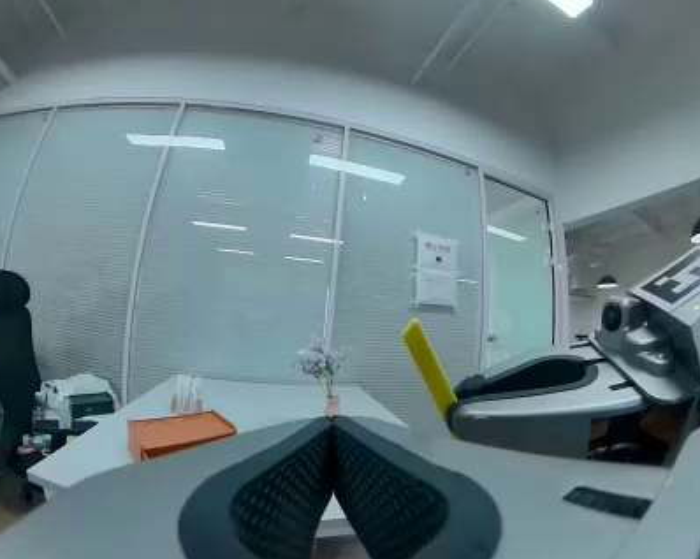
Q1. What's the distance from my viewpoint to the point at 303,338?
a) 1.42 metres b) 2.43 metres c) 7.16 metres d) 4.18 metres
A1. a

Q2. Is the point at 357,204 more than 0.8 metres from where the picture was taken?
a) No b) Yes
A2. b

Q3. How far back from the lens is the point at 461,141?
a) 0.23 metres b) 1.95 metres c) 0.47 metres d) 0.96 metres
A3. b

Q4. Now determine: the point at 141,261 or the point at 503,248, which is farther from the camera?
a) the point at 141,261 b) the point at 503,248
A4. b

